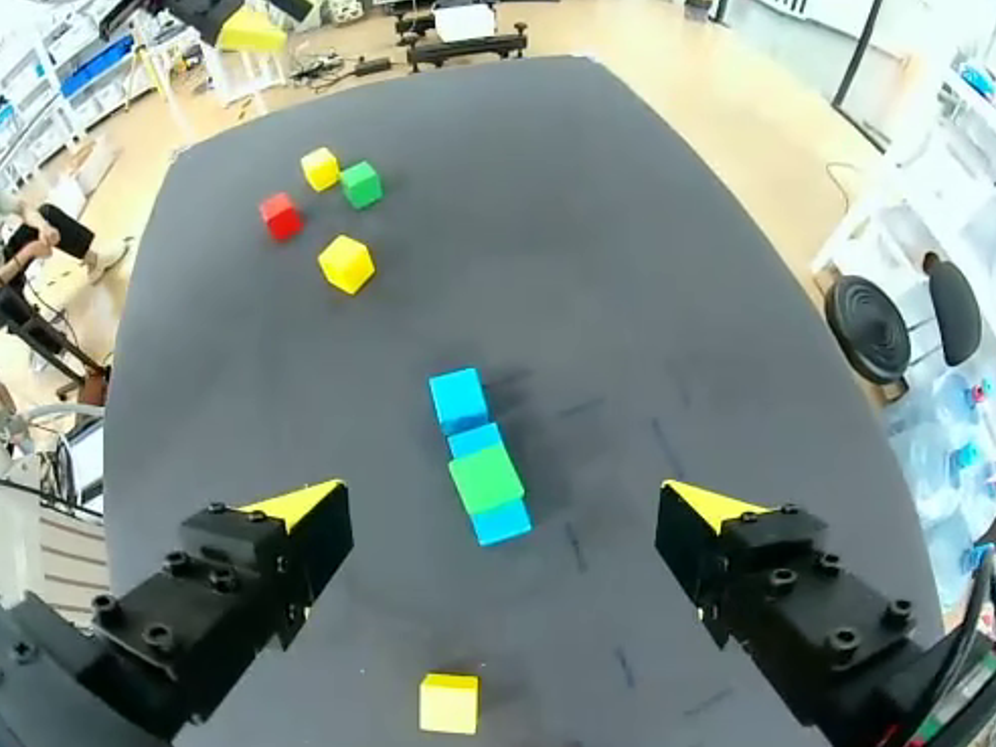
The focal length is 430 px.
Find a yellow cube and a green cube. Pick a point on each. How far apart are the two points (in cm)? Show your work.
Yellow cube: at (347, 262), depth ≈ 30.9 cm
Green cube: at (486, 478), depth ≈ 20.5 cm
Offset in the image plane ≈ 17.3 cm
Depth offset = 30.9 - 20.5 = 10.4 cm
Total distance = √(offset in the image plane² + depth offset²) = √(17.3² + 10.4²) = 20.2 cm
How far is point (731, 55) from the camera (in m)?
2.428
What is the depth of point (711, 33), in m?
2.652
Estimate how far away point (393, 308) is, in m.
0.324
